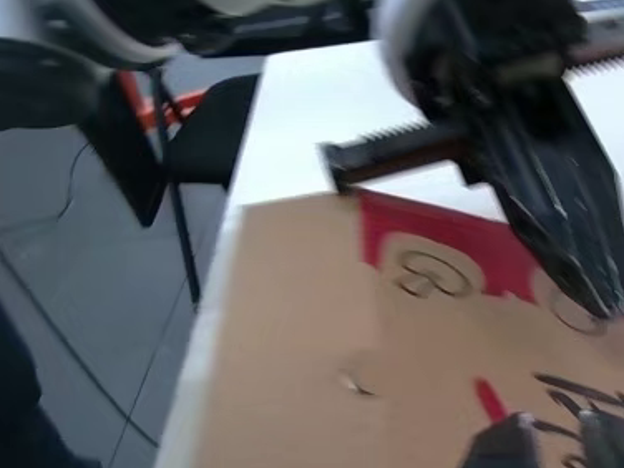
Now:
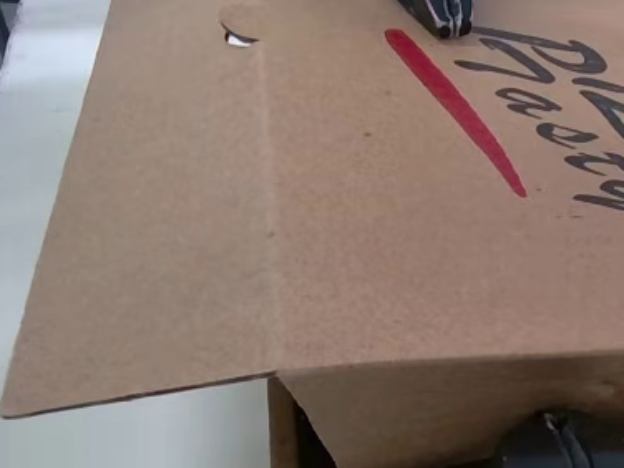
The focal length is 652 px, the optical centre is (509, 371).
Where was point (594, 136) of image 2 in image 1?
out of view
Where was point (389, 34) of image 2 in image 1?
[478, 385]
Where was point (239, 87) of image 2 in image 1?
[362, 461]
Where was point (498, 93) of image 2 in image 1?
[564, 462]
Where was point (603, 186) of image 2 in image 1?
out of view
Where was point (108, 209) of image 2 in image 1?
out of view
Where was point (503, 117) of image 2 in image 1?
out of view
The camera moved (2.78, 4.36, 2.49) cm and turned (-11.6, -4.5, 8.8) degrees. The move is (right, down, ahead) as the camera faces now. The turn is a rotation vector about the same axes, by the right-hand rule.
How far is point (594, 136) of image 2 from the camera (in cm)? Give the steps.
Same point in image 1: out of view, so can't triangulate
Estimated depth ≈ 12.6 cm
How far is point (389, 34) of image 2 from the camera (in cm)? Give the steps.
Same point in image 1: (478, 385)
Lens distortion: small
Without the rotation = (478, 385) rotated by (11.6, 4.5, -8.8) degrees = (521, 253)
Shift in y = 253 - 34 = 219 px
Pixels from centre = 253 - 371 = -118 px
Depth = (focal length · move down - pixels from centre · move ahead) / shift = (652 · 4.36 - (-118) · 2.49) / 219 = (2842.72 - (-293.82)) / 219 = 3136.54 / 219 = 14.3 cm
